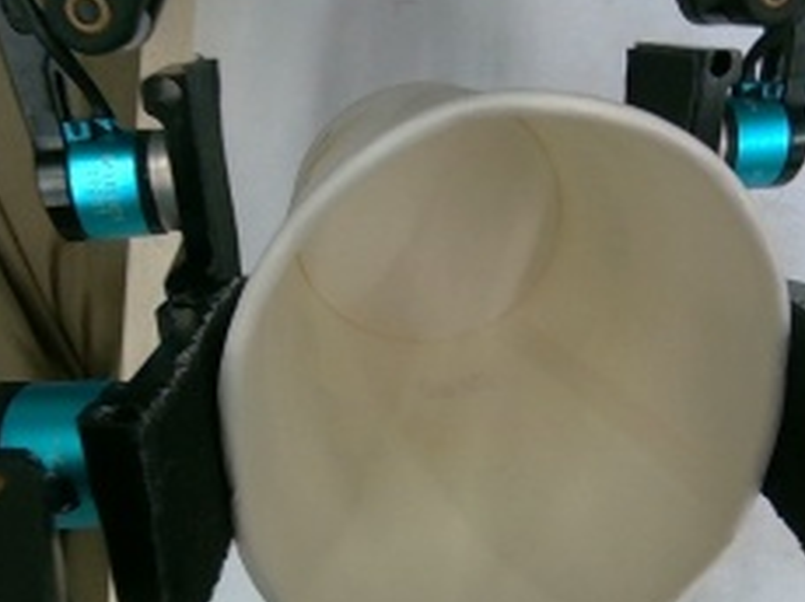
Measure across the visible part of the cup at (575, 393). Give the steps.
Real size: about 6.6 cm
Opposite edges: (222, 368), (777, 408)
Apparent size = sqrt((777 - 222)^2 + (408 - 368)^2) = 556 px
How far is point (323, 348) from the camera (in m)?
0.138
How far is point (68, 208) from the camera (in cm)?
11.6
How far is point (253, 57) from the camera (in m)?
0.221
